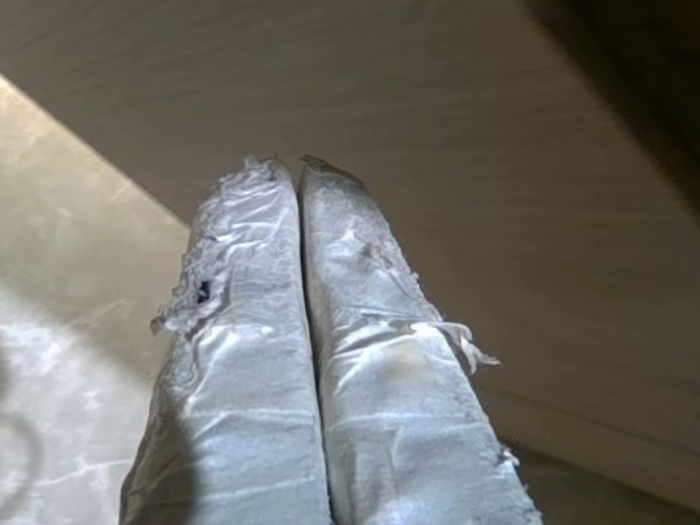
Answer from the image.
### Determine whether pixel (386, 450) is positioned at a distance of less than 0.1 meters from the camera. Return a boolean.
True

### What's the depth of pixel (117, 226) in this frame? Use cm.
That's 58.1 centimeters.

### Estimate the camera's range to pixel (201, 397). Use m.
The depth is 0.083 meters.

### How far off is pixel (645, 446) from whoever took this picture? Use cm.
It's roughly 28.6 centimeters from the lens.

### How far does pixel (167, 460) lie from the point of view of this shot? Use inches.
Pixel (167, 460) sits about 3.1 inches away.

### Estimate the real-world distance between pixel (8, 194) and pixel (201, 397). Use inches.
Looks like 19.8 inches.

